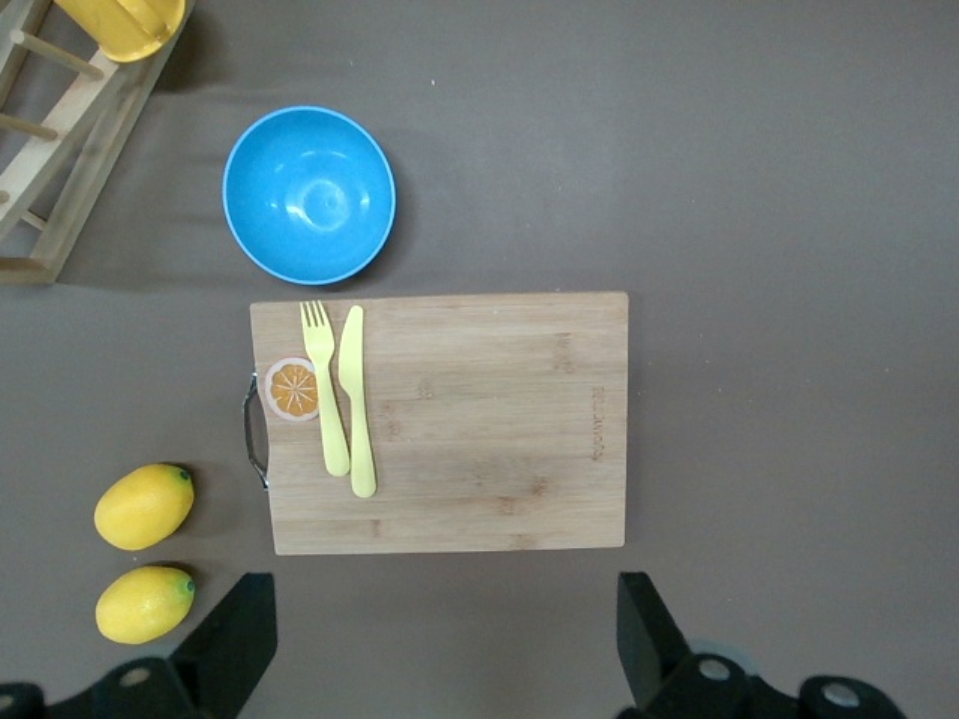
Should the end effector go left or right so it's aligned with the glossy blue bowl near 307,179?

left

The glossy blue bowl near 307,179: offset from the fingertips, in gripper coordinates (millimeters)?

left 137mm, up 189mm and forward 335mm

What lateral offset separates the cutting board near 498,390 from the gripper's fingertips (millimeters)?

right 22mm

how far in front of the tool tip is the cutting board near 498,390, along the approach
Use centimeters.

about 35.5cm

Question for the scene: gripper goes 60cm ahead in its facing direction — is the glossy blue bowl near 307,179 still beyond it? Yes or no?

no

